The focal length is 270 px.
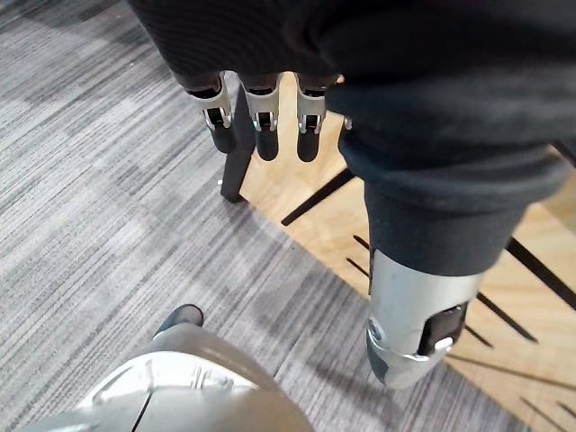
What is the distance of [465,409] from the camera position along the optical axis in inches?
27.55

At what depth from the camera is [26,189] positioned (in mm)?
539

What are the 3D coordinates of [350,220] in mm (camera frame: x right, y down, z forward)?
(79, -6, 395)

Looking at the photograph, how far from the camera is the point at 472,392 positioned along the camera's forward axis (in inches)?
28.20

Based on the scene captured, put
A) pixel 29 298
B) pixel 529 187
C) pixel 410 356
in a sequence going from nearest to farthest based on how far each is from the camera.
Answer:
pixel 529 187, pixel 410 356, pixel 29 298

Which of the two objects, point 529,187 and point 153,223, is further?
point 153,223

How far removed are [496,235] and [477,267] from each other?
0.011m

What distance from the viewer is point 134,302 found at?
0.543m

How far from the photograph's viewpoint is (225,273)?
60.6 centimetres

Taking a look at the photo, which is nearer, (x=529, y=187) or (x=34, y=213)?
(x=529, y=187)

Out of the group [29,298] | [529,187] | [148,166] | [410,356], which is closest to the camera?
[529,187]

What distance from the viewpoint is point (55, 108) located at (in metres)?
0.597

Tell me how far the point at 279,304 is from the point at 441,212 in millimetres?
596

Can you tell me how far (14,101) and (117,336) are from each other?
55.0 centimetres

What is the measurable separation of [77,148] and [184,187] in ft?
0.757

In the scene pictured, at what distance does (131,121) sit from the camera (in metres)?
0.634

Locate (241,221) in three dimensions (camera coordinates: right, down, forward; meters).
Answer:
(-0.129, -0.006, 0.645)

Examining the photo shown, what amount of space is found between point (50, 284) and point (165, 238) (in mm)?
211

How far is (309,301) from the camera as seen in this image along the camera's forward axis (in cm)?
64.6

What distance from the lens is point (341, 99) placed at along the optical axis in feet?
0.199

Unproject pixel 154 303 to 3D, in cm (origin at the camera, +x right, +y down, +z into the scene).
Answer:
(-28.6, 16.1, 55.2)

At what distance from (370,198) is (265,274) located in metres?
0.578

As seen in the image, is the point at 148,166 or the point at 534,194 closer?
the point at 534,194
